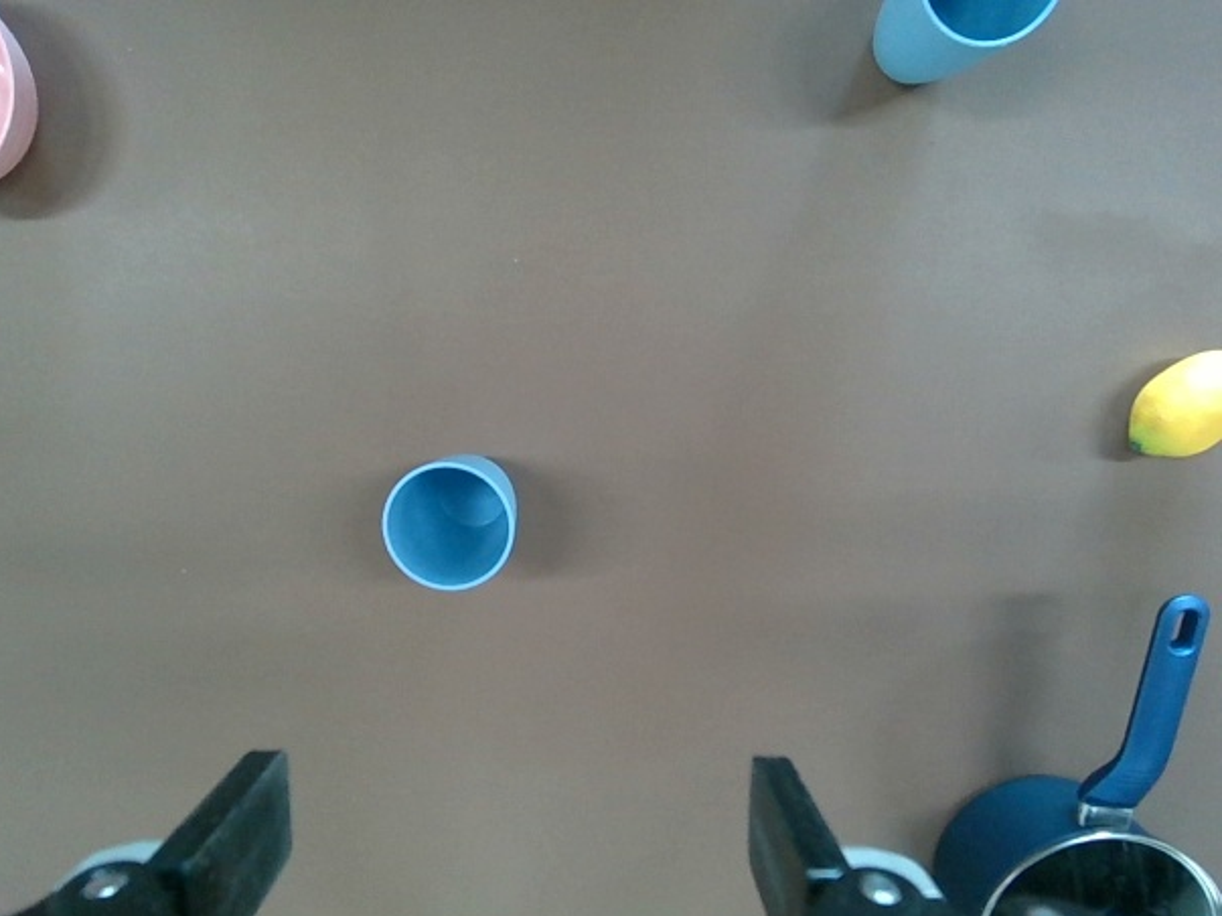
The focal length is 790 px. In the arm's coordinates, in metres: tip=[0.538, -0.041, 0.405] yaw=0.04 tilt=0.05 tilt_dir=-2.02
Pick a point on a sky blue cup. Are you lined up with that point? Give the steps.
Sky blue cup: at (448, 511)
Going straight down, the gripper lands at: (570, 483)
Error right in the image ≈ -0.088 m
Error up in the image ≈ -0.019 m
Image right, in the arm's axes = (cos(yaw), sin(yaw)) = (cos(0.04), sin(0.04)) = (0.999, 0.040)
Image up, in the arm's axes = (-sin(yaw), cos(yaw)) = (-0.040, 0.999)
Move = error right * image right + error up * image up = -0.088 * (0.999, 0.040) + (-0.019) * (-0.040, 0.999) = (-0.087, -0.023) m
Goal = tip + move = (0.538, -0.041) + (-0.087, -0.023) = (0.451, -0.064) m
Distance to move = sqrt((-0.087)^2 + (-0.023)^2) = 0.090 m
Lined up (within 0.02 m)? 0.090 >= 0.02, so no
